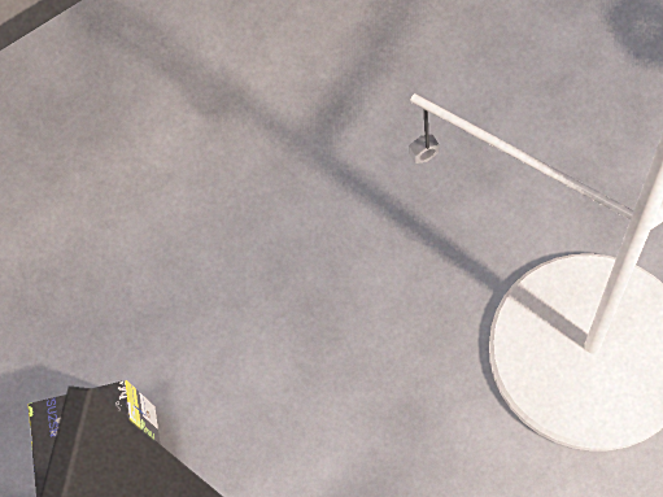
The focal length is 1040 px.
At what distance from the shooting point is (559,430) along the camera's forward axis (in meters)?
0.698

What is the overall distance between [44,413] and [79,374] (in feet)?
0.284

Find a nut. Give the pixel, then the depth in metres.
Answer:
(422, 151), 0.609 metres

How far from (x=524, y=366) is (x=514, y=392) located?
2.0 centimetres

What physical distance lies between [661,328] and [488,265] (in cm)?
12.9

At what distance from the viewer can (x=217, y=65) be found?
85.8 centimetres

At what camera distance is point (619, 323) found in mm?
722

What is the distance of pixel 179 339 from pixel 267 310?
0.068 meters

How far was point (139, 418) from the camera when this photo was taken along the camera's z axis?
0.695 m

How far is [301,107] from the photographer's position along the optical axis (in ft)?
2.736

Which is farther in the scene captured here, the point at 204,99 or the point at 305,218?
the point at 204,99

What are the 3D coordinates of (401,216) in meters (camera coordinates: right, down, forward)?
(0.053, -0.025, 0.787)

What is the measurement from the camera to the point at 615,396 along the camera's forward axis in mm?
702

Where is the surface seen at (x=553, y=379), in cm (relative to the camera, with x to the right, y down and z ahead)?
(15.2, 9.0, 71.2)

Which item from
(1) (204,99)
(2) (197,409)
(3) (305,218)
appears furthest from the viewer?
(1) (204,99)

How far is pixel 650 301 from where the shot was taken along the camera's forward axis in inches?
28.55

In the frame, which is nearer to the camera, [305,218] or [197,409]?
[197,409]

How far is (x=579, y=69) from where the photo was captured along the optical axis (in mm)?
819
